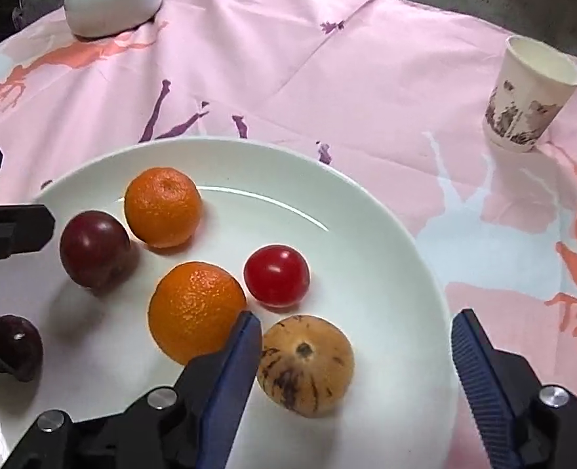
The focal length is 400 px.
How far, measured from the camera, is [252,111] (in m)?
0.322

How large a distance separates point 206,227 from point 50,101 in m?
0.255

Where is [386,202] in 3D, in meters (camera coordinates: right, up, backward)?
(0.064, 0.021, -0.257)

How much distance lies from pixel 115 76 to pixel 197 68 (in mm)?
89

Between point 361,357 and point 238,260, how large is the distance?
0.085m

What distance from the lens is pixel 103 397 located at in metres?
0.172

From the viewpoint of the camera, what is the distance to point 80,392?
0.172 meters

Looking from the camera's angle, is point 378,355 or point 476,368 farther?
point 378,355

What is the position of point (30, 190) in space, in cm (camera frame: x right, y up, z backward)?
(-19.7, 3.0, -25.8)

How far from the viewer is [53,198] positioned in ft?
0.713

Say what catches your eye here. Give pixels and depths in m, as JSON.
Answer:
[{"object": "brownish speckled fruit", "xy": [307, 366], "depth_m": 0.151}]

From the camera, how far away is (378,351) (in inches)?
7.19

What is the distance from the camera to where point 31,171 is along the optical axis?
0.273 m

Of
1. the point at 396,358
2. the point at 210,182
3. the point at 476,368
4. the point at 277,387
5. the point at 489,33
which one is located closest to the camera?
the point at 476,368

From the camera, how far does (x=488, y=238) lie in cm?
23.4

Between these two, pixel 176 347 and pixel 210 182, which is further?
pixel 210 182

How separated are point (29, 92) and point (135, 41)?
139 millimetres

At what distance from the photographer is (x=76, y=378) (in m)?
0.176
